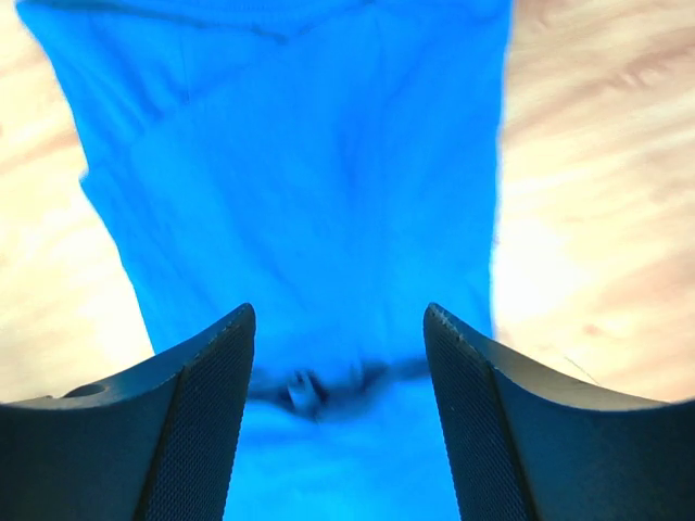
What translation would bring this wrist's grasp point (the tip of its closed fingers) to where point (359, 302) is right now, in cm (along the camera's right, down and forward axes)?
(1.1, 0.6, 10.0)

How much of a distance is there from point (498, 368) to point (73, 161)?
10.16 inches

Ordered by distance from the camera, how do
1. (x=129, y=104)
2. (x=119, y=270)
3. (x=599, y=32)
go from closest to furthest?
(x=599, y=32)
(x=129, y=104)
(x=119, y=270)

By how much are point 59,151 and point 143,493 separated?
0.24 m

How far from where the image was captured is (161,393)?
7.5cm

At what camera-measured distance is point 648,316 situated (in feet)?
0.82

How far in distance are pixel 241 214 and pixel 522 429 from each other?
0.20 m

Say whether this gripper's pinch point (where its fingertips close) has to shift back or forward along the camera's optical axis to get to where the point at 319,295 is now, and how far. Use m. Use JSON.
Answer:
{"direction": "forward", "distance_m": 0.102}

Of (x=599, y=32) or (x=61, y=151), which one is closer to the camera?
(x=599, y=32)

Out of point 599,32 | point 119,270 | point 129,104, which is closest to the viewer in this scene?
point 599,32

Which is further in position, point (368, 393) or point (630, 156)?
point (368, 393)

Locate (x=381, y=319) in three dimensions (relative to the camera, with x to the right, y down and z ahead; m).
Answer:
(0.023, 0.036, 0.250)

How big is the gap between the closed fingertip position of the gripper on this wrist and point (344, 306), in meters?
0.10

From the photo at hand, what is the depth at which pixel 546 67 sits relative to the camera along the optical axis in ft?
0.71

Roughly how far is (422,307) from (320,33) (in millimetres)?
161

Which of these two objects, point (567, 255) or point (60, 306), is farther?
point (60, 306)

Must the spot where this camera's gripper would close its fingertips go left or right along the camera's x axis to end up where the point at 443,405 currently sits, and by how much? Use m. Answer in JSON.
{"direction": "right", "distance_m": 0.031}

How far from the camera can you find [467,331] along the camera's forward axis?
114 millimetres

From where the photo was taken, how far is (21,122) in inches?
9.38

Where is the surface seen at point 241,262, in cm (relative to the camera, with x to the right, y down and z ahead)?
(-6.1, 0.2, 25.2)

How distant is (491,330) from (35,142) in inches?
11.50

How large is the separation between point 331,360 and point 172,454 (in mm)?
187

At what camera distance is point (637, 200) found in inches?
9.13

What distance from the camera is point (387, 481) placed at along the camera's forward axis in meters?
0.28

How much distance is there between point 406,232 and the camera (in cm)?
23.9

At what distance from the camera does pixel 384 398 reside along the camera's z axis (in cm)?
26.2

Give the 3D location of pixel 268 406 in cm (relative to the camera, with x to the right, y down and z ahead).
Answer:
(-4.8, 9.6, 27.2)
